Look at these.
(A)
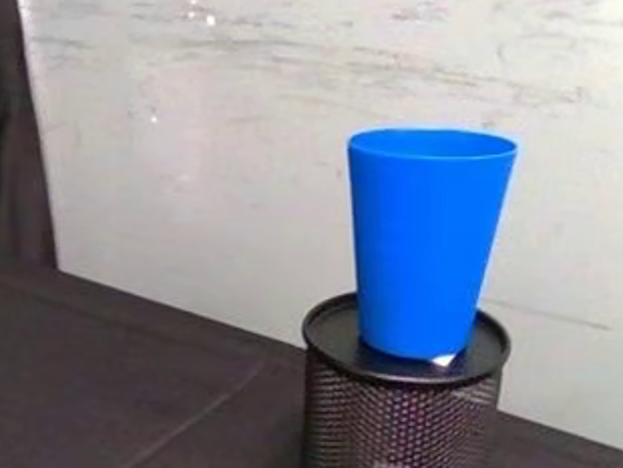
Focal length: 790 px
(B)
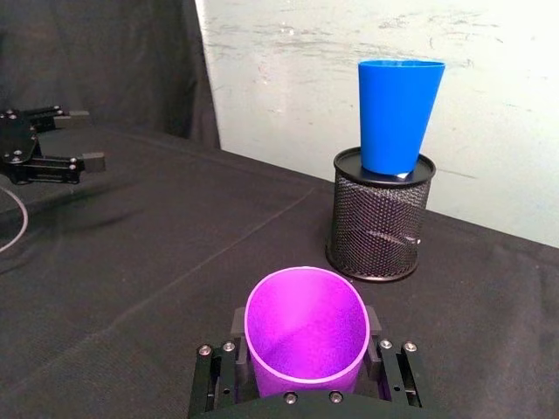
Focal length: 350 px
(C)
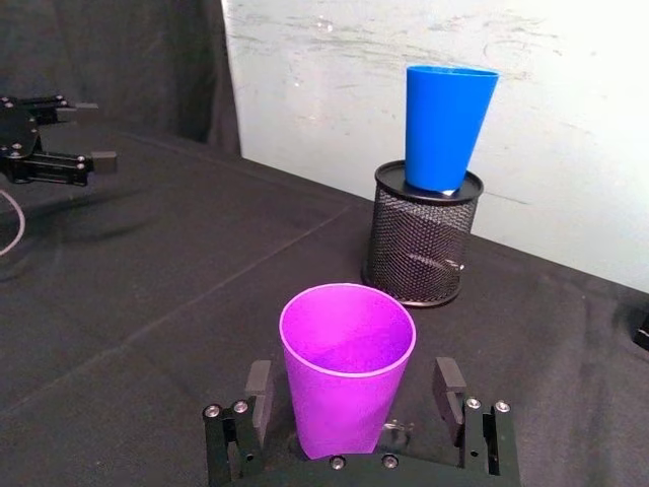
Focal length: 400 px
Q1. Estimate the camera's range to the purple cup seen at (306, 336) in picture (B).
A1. approx. 17.5cm

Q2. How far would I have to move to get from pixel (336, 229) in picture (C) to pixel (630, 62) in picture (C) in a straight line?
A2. approx. 44.3cm

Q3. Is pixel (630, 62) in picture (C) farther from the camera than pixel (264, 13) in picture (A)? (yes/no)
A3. no

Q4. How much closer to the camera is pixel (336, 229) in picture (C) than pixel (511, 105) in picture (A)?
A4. 25.7cm

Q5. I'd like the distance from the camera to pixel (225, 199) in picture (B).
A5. approx. 45.5cm

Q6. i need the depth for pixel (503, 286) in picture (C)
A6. approx. 36.3cm

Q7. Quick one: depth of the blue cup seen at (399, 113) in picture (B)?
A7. approx. 24.8cm

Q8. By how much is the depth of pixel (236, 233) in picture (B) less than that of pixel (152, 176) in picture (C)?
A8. 17.7cm

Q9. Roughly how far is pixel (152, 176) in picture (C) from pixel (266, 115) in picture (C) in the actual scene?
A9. approx. 48.0cm

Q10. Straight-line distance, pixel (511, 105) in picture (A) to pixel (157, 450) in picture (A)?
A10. approx. 44.1cm

